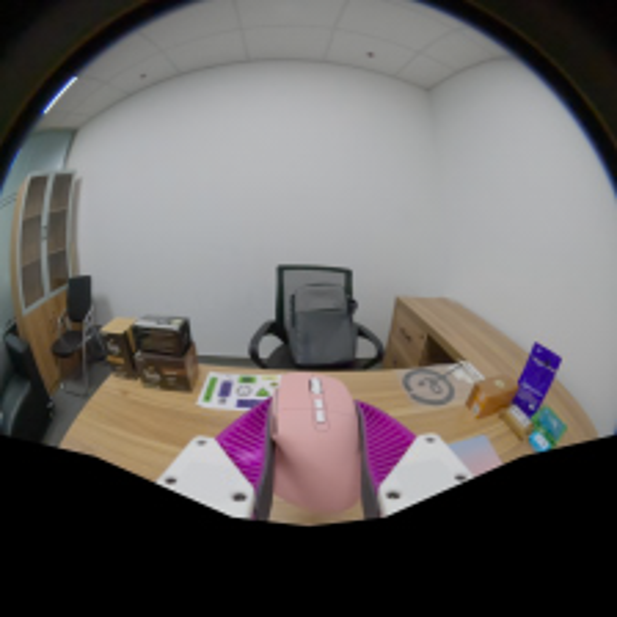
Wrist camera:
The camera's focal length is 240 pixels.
Input: how much farther is the surface at (356, 229) compared to the surface at (444, 318)
A: 0.55 meters
B: 0.24 meters
C: 0.36 meters
D: 0.84 meters
Output: A: 0.55 meters
Input: When you look at this picture and think about how far things are from the camera, which would you say is nearer, the surface at (246, 312) or the surface at (274, 185)?
A: the surface at (246, 312)
B: the surface at (274, 185)
Output: B: the surface at (274, 185)
Input: Is the surface at (141, 285) more distant from the camera than 0.7 meters?
A: Yes
B: No
Output: A: Yes
Input: How far from the camera would you say the surface at (172, 229) is?
A: 0.81 meters
B: 1.58 meters
Output: B: 1.58 meters
Input: Tell me the distance between the camera and the surface at (304, 213).
A: 2.68 meters
B: 1.62 meters
C: 4.45 meters
D: 7.39 meters
Output: B: 1.62 meters
Input: Estimate, in the real 3D scene, the distance from the surface at (274, 185) to the surface at (444, 318).
A: 1.39 meters
B: 0.78 meters
Output: A: 1.39 meters
Input: Give the 3D distance separating the surface at (141, 285) and the surface at (304, 213).
A: 0.18 meters
B: 0.37 meters
C: 1.48 meters
D: 0.74 meters
Output: C: 1.48 meters
